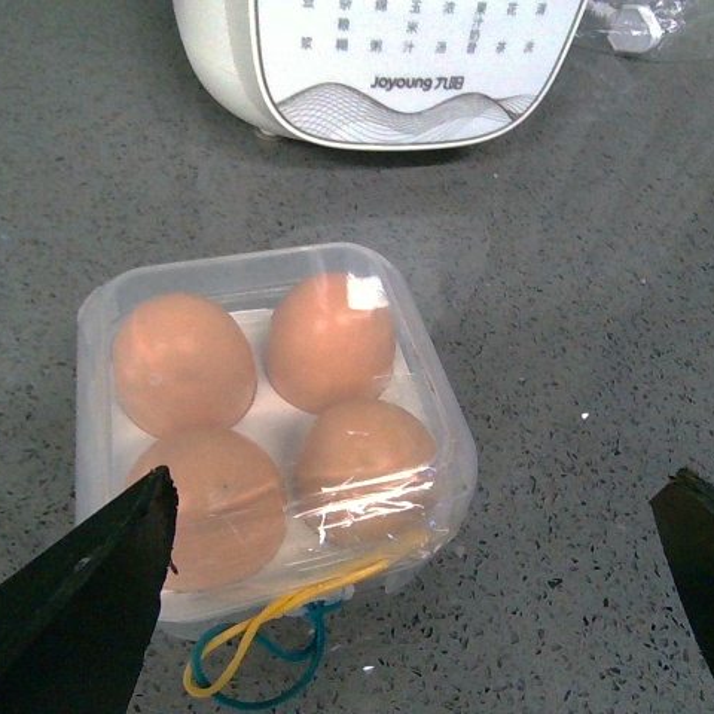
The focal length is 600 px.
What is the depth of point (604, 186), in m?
0.342
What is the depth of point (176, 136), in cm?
32.0
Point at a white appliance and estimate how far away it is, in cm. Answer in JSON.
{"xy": [391, 75], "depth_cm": 26.8}
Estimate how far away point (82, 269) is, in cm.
25.2
